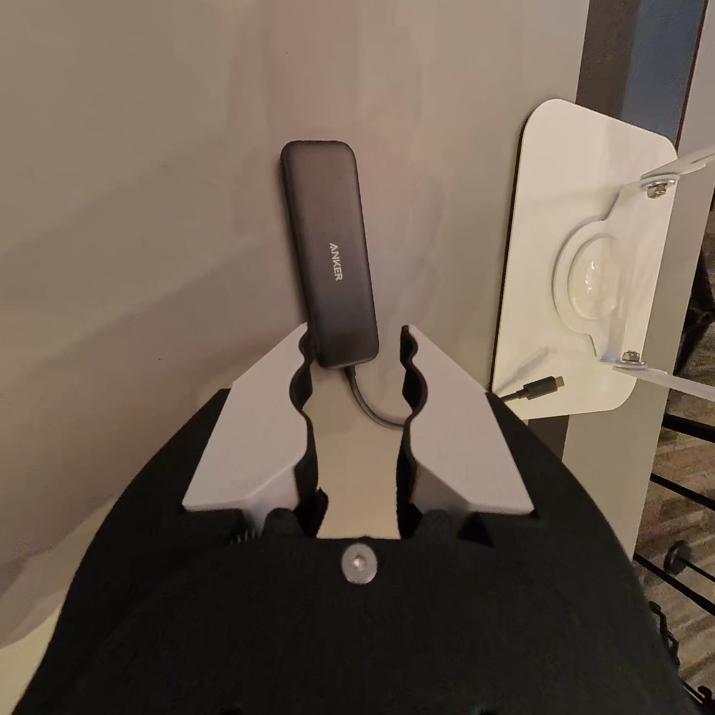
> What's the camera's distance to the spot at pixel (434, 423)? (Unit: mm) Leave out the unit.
82
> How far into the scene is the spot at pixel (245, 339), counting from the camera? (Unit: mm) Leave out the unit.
169
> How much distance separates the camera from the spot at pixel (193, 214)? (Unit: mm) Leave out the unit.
151
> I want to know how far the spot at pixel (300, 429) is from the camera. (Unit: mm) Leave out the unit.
79
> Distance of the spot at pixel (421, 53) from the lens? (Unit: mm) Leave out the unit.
172
